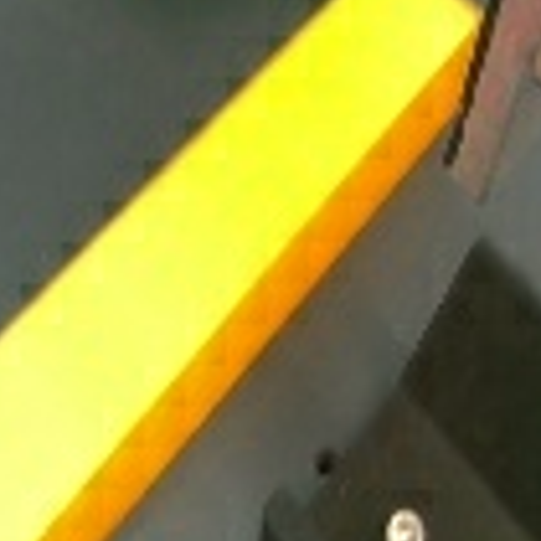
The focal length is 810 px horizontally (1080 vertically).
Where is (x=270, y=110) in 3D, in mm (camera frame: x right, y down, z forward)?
(0, -35, 235)

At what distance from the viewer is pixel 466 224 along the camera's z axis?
0.267 m

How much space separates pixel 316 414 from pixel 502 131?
0.413ft

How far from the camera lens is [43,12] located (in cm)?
29.4

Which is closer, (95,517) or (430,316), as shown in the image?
(95,517)

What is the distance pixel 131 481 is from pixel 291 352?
0.057 meters

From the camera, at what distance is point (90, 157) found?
0.888ft

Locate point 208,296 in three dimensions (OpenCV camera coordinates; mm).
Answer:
(-16, 5, 212)

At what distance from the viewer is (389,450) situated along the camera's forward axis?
0.231 metres

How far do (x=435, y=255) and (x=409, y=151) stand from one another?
2.6cm

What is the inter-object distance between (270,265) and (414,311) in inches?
2.32

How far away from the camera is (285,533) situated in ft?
0.588

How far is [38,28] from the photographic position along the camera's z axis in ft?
0.954

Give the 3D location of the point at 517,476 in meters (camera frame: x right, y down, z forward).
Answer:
(0.066, 0.040, 0.223)

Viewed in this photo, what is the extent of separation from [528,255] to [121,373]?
0.136 m

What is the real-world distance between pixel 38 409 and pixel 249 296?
5.7 cm

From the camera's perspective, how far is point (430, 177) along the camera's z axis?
273 mm

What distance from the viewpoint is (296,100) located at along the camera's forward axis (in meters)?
0.237

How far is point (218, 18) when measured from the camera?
0.296 m

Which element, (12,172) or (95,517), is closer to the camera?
(95,517)
